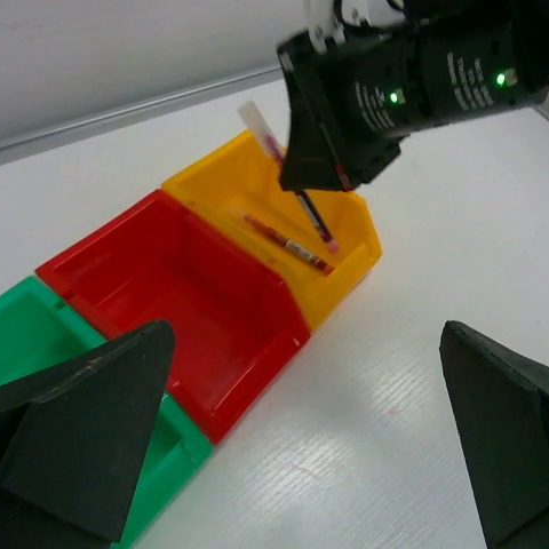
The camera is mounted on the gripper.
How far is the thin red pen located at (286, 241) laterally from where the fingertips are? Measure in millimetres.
31 millimetres to the left
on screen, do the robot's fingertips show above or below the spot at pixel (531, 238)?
below
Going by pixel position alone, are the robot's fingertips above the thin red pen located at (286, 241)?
no
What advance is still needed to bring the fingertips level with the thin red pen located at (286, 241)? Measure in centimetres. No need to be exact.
24 centimetres
